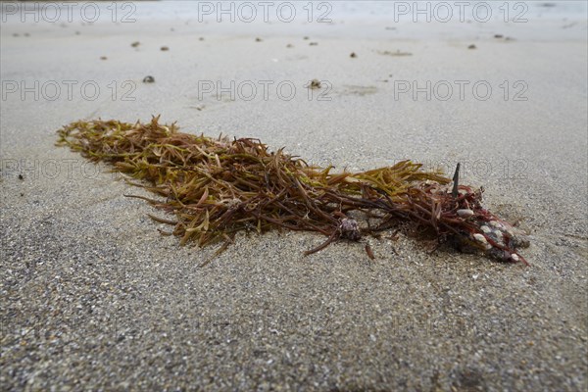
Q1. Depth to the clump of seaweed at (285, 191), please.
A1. 41.9 centimeters

